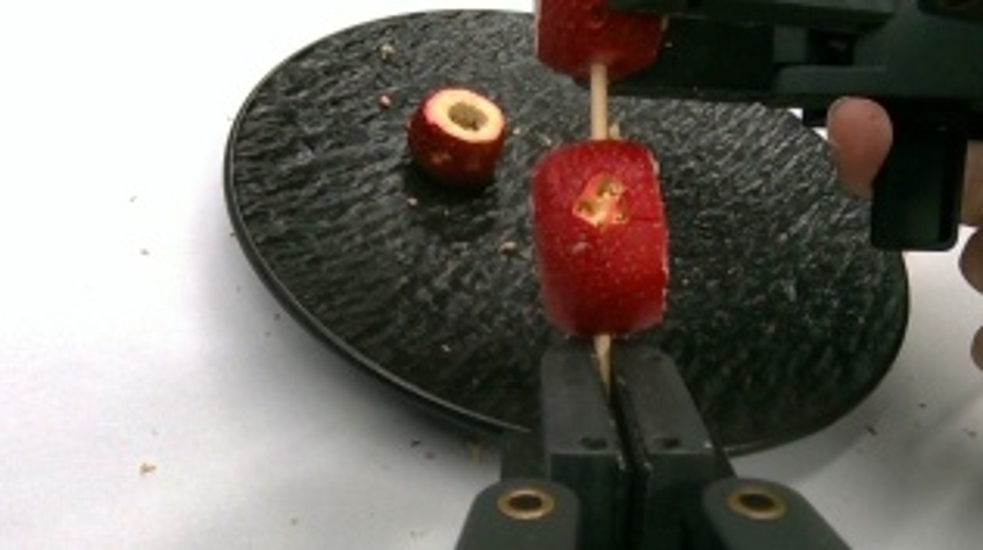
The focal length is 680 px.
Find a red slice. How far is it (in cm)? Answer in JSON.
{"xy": [598, 206], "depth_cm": 8.7}
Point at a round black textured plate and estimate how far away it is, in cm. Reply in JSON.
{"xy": [393, 256], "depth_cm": 18.3}
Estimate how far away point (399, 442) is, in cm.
16.2
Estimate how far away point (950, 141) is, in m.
0.143
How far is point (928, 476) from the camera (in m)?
0.187
